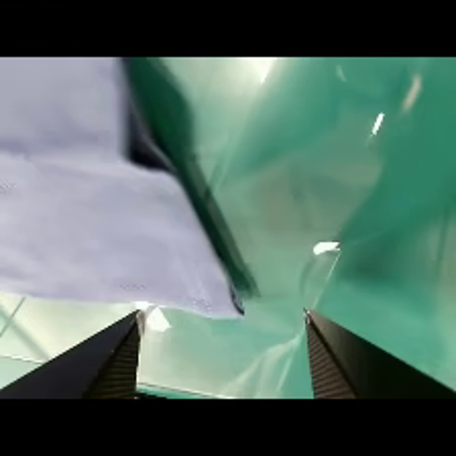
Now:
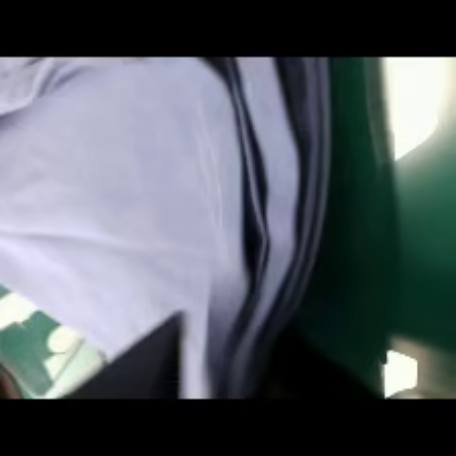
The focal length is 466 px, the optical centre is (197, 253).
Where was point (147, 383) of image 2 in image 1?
on the gripper
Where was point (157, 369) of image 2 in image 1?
on the gripper
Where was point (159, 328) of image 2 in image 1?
on the gripper
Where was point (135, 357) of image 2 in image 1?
on the gripper
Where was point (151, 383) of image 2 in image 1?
on the gripper
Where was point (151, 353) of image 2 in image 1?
on the gripper
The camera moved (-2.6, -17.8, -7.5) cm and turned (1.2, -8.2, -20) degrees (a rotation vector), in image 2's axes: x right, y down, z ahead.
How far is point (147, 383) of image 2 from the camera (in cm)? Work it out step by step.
Match in image 1: it moves with the camera, so can't triangulate
Depth ≈ 11.1 cm
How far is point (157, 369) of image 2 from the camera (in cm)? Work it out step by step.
Match in image 1: it moves with the camera, so can't triangulate
Depth ≈ 11.9 cm
